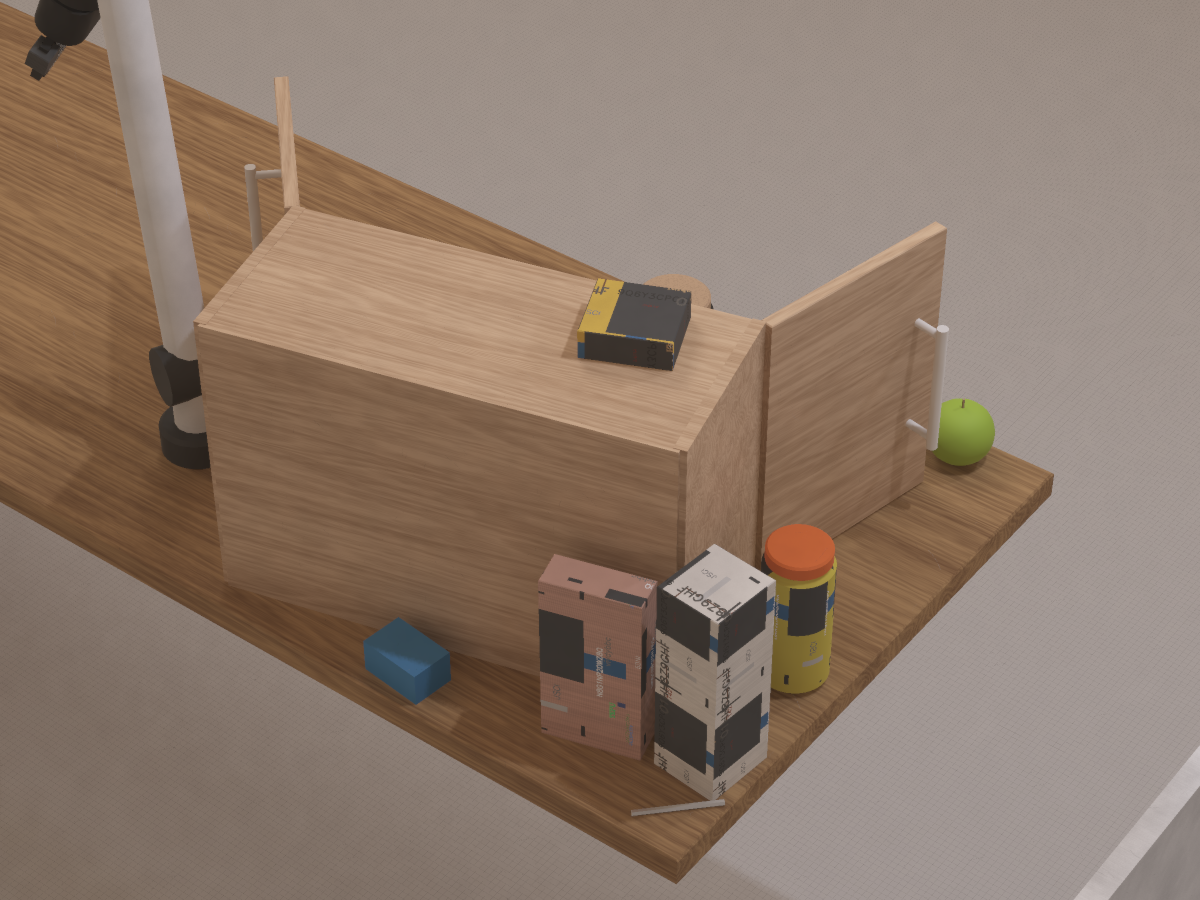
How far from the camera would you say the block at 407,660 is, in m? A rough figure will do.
2.4
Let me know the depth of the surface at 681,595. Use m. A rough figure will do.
2.3
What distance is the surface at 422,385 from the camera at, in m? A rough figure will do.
2.3
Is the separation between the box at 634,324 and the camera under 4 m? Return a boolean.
True
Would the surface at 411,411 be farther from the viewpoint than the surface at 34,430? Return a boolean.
False
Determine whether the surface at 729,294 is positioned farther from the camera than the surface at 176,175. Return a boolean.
True
